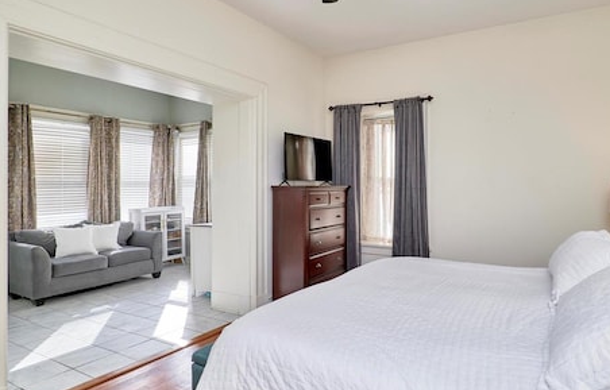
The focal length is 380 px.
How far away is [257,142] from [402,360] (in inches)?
113

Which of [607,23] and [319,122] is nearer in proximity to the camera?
[607,23]

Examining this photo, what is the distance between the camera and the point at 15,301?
14.6ft

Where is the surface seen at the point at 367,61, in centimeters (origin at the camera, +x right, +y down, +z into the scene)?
(74, -155, 429)

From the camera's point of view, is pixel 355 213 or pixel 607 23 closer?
pixel 607 23

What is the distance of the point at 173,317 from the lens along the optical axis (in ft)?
12.4

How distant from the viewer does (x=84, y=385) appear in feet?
8.39

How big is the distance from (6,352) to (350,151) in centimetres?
325

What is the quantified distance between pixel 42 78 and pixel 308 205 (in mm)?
4234

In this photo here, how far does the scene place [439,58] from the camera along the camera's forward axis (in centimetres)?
379

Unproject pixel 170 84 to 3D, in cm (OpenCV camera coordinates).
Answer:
(-106, -90, 322)

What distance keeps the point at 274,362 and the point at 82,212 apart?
5446 millimetres

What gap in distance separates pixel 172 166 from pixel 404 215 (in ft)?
14.2

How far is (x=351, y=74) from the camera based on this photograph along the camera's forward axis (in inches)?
175

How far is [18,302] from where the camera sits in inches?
173

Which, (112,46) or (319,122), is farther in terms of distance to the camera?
(319,122)

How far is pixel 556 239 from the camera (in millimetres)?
3184

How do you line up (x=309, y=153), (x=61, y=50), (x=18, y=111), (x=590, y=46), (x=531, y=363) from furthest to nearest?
(x=18, y=111)
(x=309, y=153)
(x=590, y=46)
(x=61, y=50)
(x=531, y=363)

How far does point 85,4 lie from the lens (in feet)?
8.23

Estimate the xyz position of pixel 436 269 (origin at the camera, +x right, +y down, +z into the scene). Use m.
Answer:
(0.87, 0.48, 2.40)

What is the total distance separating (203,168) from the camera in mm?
6399

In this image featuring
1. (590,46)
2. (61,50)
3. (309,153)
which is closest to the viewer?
(61,50)

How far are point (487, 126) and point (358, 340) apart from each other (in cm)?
296
